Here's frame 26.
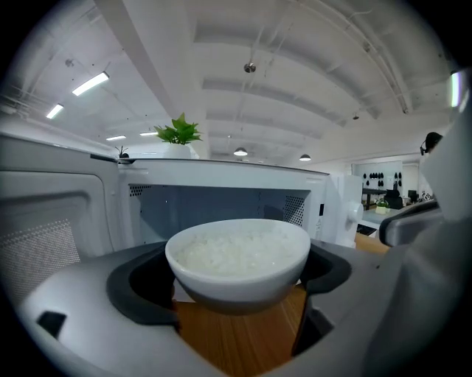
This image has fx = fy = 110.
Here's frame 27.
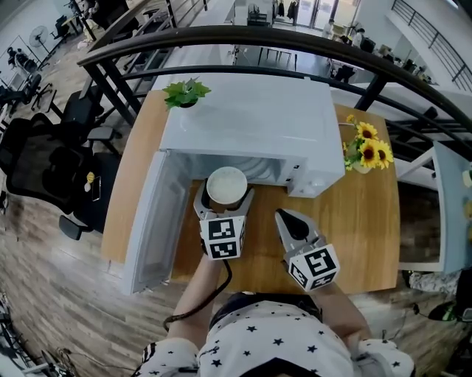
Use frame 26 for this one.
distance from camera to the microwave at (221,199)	0.39 metres.
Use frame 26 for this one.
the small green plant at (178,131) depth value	0.19 metres.
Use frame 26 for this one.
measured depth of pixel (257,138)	4.71 metres.
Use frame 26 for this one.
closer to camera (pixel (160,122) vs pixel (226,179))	Pixel (226,179).
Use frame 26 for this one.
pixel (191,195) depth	0.36 metres.
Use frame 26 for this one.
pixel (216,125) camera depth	3.99 metres.
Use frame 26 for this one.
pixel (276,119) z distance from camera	3.53 metres.
